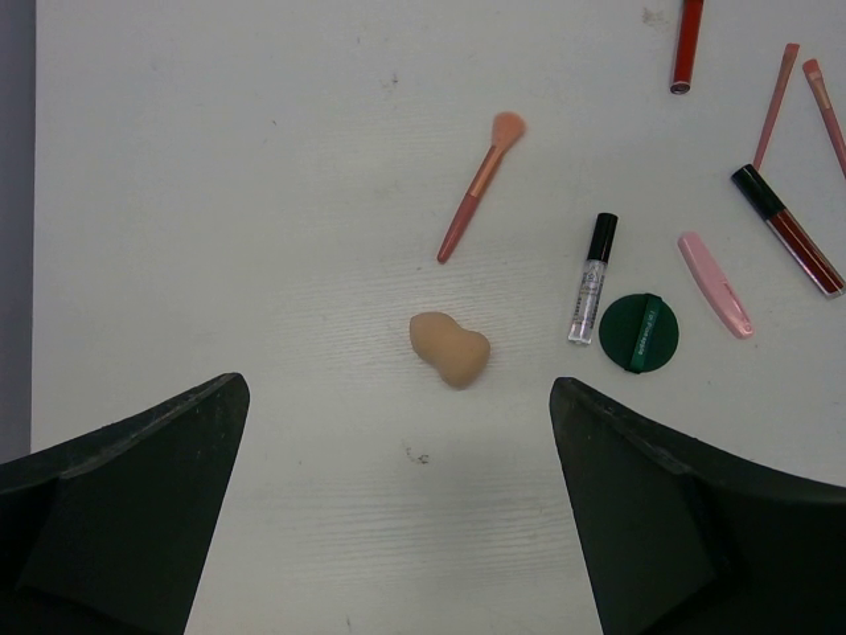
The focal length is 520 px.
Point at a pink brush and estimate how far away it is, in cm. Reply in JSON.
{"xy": [477, 184], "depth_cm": 35.7}
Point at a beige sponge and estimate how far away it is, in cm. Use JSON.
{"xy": [450, 348], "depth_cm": 32.2}
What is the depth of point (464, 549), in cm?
33.6
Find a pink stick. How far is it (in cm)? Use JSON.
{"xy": [717, 283], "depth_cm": 34.0}
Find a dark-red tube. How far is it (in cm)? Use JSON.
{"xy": [788, 230], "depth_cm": 33.6}
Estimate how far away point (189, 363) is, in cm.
36.8
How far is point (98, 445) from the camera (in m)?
0.090
